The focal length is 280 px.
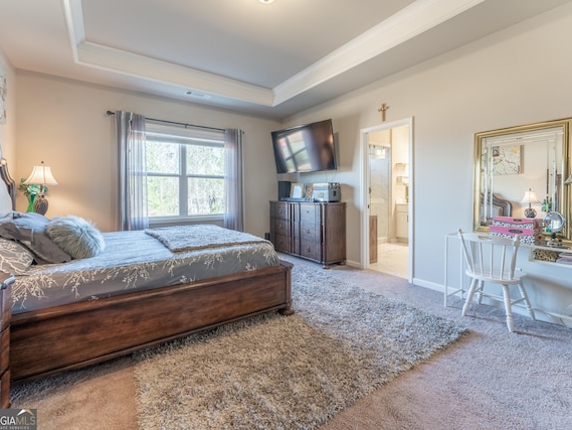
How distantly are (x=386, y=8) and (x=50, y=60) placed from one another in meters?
3.63

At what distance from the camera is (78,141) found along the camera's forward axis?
3810 mm

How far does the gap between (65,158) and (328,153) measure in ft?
11.6

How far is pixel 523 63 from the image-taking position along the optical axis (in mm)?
2411

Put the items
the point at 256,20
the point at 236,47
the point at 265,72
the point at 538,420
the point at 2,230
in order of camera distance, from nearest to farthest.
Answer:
the point at 538,420, the point at 2,230, the point at 256,20, the point at 236,47, the point at 265,72

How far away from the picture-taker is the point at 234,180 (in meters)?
4.87

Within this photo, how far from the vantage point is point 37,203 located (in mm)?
3380

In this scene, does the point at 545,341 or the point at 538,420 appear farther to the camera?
the point at 545,341

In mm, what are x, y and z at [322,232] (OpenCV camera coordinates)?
(539, 252, 4114)

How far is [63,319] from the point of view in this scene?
162cm

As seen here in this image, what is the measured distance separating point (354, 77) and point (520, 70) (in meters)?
1.73

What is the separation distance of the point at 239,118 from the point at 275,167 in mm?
1124

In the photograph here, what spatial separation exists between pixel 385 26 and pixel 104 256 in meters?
3.31

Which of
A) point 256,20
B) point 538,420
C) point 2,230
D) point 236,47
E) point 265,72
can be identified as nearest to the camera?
point 538,420

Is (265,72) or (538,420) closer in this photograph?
(538,420)

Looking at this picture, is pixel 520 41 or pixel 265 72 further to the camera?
pixel 265 72

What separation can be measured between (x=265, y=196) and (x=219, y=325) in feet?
11.4

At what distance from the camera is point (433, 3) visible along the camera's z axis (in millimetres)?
2421

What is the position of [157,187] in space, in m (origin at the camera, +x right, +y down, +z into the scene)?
(-2.01, -0.42, 4.46)

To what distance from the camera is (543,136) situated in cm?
233

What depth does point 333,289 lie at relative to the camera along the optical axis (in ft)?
10.4

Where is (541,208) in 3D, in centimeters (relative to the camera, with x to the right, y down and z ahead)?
(220, -5, 235)

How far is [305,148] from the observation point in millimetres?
4520
